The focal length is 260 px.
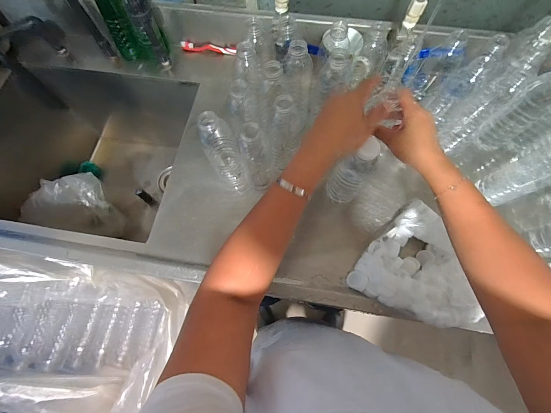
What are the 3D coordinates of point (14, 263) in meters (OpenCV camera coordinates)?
(-0.563, 0.122, 0.559)

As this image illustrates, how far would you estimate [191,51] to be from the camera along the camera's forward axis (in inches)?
28.24

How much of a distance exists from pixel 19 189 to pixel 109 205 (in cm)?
36.8

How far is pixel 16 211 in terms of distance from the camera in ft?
2.711

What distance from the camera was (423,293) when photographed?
439 millimetres

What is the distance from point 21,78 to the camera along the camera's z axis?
2.448 ft

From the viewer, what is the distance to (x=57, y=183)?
0.692 m

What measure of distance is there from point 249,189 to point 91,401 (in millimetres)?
634

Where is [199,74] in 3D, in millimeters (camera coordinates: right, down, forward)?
(-202, -350, 685)

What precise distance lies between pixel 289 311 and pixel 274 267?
104.7 cm

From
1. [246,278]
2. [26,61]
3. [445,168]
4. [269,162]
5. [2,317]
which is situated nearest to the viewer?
[246,278]

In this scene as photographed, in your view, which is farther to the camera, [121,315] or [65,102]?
[65,102]

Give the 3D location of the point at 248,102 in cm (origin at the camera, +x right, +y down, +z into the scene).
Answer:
(-5.0, -19.4, 48.3)

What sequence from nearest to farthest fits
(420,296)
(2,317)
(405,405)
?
(405,405), (420,296), (2,317)

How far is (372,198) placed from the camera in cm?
55.8

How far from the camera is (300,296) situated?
0.496 m

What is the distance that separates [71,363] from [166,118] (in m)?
0.816

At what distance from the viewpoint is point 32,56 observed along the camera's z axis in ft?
2.463

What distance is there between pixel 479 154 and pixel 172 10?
799 millimetres

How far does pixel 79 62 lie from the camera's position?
764 mm

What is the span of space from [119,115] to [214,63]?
53.7cm

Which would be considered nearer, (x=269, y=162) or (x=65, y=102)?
(x=269, y=162)

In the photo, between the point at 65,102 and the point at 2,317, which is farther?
the point at 65,102
